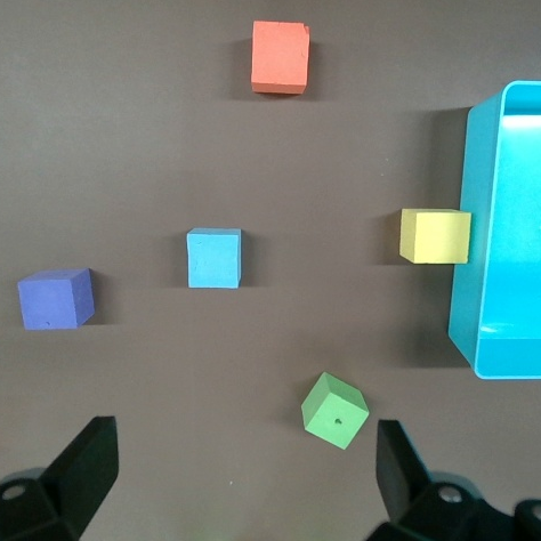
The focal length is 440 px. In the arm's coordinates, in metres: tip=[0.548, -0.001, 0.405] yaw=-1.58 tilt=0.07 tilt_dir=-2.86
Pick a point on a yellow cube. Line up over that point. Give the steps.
Yellow cube: pixel (435, 235)
Going straight down, the gripper lands at: (262, 258)
Gap right in the picture ≈ 0.201 m
Gap up in the picture ≈ 0.032 m
Picture right, in the arm's axes = (cos(yaw), sin(yaw)) = (cos(-1.58), sin(-1.58)) = (-0.009, -1.000)
Picture up, in the arm's axes = (-sin(yaw), cos(yaw)) = (1.000, -0.009)
Move = gap right × picture right + gap up × picture up = 0.201 × (-0.009, -1.000) + 0.032 × (1.000, -0.009) = (0.030, -0.201) m
Goal = tip + move = (0.548, -0.001) + (0.030, -0.201) = (0.578, -0.202) m
Distance to move = √(0.030² + (-0.201)²) = 0.203 m
Lined up before the move (within 0.02 m)? 0.203 ≥ 0.02, so no
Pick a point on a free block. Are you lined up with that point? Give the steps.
Free block: pixel (57, 301)
Going straight down, the gripper lands at: (262, 258)
Gap right in the picture ≈ -0.240 m
Gap up in the picture ≈ -0.038 m
Picture right, in the arm's axes = (cos(yaw), sin(yaw)) = (cos(-1.58), sin(-1.58)) = (-0.009, -1.000)
Picture up, in the arm's axes = (-sin(yaw), cos(yaw)) = (1.000, -0.009)
Move = gap right × picture right + gap up × picture up = -0.240 × (-0.009, -1.000) + (-0.038) × (1.000, -0.009) = (-0.036, 0.240) m
Goal = tip + move = (0.548, -0.001) + (-0.036, 0.240) = (0.512, 0.239) m
Distance to move = √((-0.036)² + 0.240²) = 0.243 m
Lined up (within 0.02 m)? 0.243 ≥ 0.02, so no
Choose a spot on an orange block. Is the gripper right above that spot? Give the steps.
Orange block: pixel (281, 43)
Going straight down, the gripper lands at: (262, 258)
Gap right in the picture ≈ 0.026 m
Gap up in the picture ≈ 0.237 m
Picture right, in the arm's axes = (cos(yaw), sin(yaw)) = (cos(-1.58), sin(-1.58)) = (-0.009, -1.000)
Picture up, in the arm's axes = (-sin(yaw), cos(yaw)) = (1.000, -0.009)
Move = gap right × picture right + gap up × picture up = 0.026 × (-0.009, -1.000) + 0.237 × (1.000, -0.009) = (0.237, -0.028) m
Goal = tip + move = (0.548, -0.001) + (0.237, -0.028) = (0.785, -0.029) m
Distance to move = √(0.237² + (-0.028)²) = 0.239 m
Lined up (within 0.02 m)? 0.239 ≥ 0.02, so no
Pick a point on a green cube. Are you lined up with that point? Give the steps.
Green cube: pixel (334, 406)
Going straight down, the gripper lands at: (262, 258)
Gap right in the picture ≈ 0.088 m
Gap up in the picture ≈ -0.181 m
Picture right, in the arm's axes = (cos(yaw), sin(yaw)) = (cos(-1.58), sin(-1.58)) = (-0.009, -1.000)
Picture up, in the arm's axes = (-sin(yaw), cos(yaw)) = (1.000, -0.009)
Move = gap right × picture right + gap up × picture up = 0.088 × (-0.009, -1.000) + (-0.181) × (1.000, -0.009) = (-0.182, -0.086) m
Goal = tip + move = (0.548, -0.001) + (-0.182, -0.086) = (0.366, -0.087) m
Distance to move = √((-0.182)² + (-0.086)²) = 0.201 m
Lined up (within 0.02 m)? 0.201 ≥ 0.02, so no
